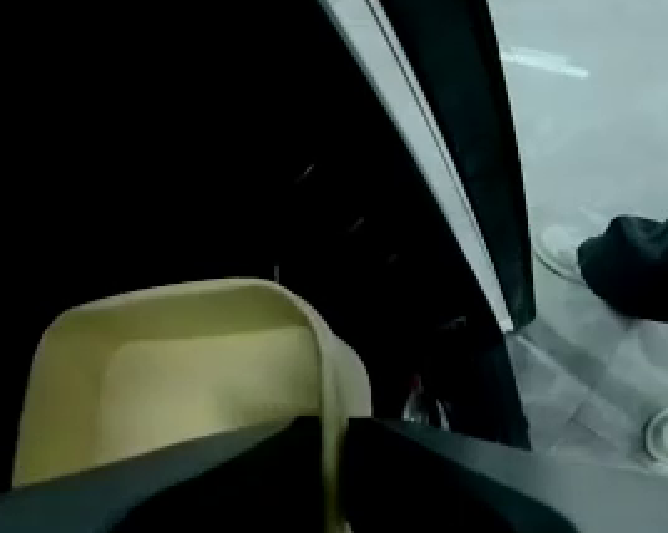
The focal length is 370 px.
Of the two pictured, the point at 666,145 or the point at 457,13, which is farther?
the point at 666,145

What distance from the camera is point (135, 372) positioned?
5.98 inches

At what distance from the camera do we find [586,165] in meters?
0.78

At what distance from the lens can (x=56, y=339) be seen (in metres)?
0.15

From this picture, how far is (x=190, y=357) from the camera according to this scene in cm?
14.8

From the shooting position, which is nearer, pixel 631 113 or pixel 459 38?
pixel 459 38

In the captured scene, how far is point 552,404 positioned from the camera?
2.163 feet

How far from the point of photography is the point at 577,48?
2.885 feet

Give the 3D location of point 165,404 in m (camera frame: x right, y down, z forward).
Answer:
(-0.070, 0.059, 0.146)

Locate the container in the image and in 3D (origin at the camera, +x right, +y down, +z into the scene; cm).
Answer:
[183, 382], at (-6.2, 4.8, 14.6)

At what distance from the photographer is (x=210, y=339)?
0.15m

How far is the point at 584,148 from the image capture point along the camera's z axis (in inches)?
31.08

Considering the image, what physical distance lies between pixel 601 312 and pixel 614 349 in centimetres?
7.8

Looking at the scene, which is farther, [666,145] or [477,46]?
[666,145]

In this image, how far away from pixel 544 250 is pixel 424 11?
749mm

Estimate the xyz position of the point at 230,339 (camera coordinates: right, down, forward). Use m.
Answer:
(-0.041, 0.029, 0.145)

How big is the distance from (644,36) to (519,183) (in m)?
1.05
